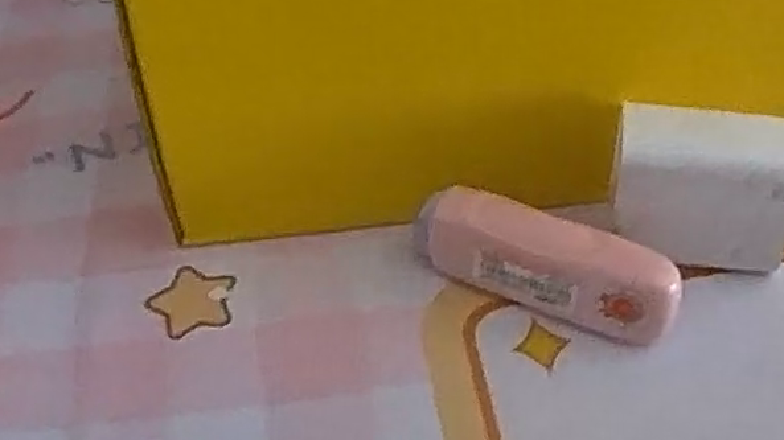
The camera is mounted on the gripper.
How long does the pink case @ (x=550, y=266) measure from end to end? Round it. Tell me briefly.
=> Around 7 cm, longest side.
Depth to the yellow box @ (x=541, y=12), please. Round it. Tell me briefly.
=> 24 cm from the camera.
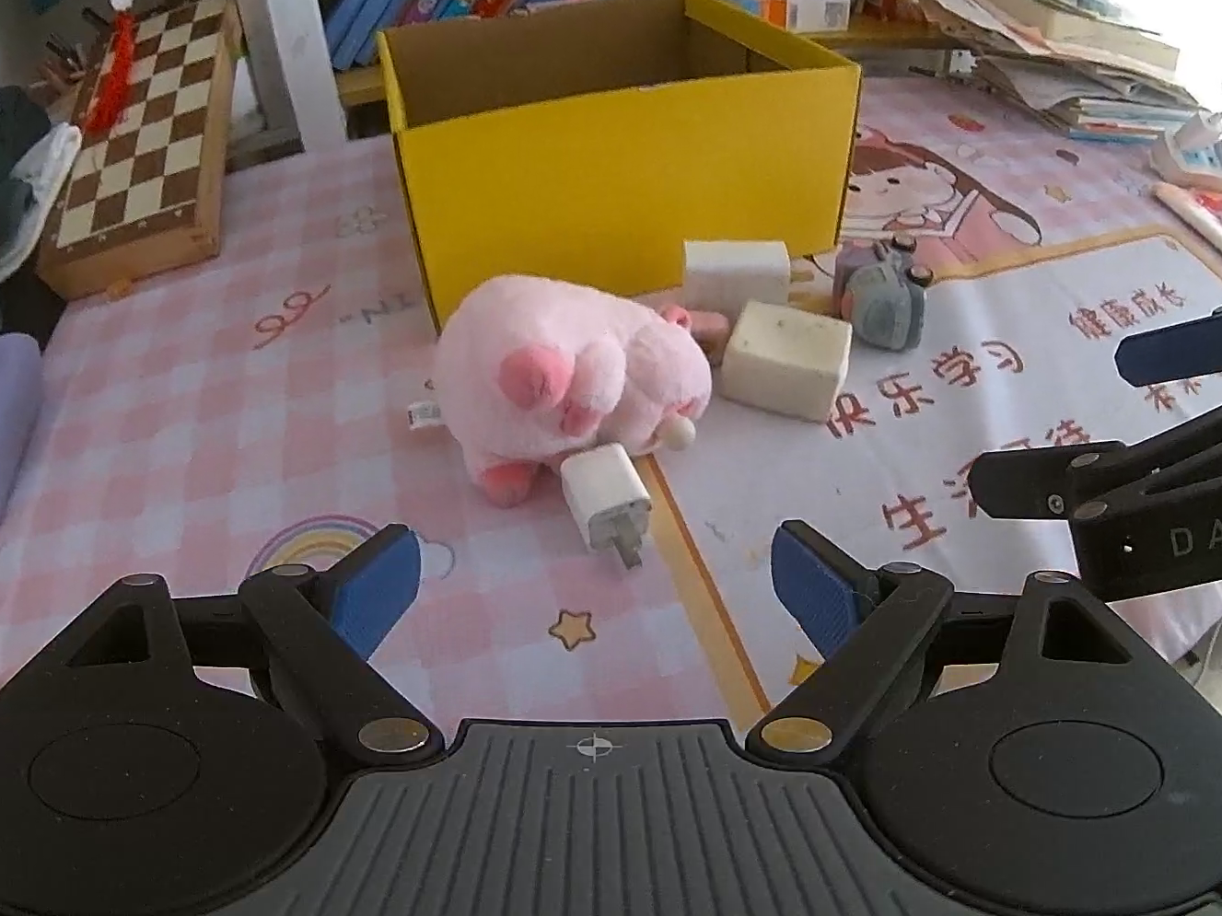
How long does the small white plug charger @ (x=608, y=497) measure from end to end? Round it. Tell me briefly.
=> Around 5 cm, longest side.
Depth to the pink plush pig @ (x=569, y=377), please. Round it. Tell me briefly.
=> 23 cm from the camera.
